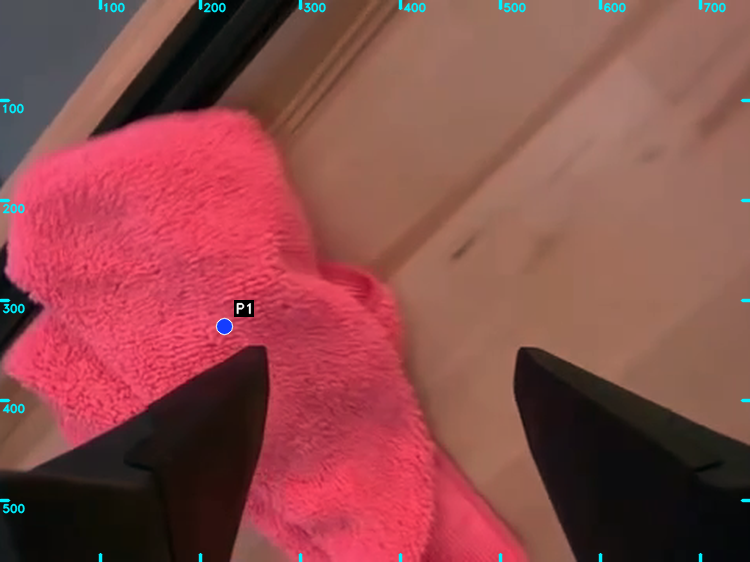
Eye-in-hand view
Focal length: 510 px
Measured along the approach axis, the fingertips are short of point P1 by 0.059m.
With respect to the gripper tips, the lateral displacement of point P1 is 0.053m to the left.
